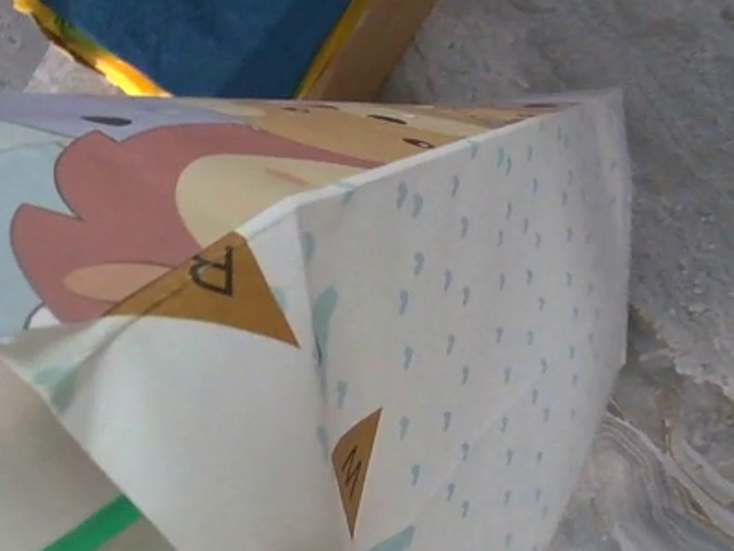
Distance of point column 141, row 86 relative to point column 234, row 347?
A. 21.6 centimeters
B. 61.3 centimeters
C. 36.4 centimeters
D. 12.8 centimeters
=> C
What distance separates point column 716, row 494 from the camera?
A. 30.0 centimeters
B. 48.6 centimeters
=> A
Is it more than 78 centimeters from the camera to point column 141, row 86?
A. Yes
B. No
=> B
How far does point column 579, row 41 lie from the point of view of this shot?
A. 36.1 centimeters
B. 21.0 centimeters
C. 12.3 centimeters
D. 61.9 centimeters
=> A
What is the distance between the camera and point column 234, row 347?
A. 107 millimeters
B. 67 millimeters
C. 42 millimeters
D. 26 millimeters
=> B
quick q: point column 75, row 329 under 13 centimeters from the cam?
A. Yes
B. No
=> A
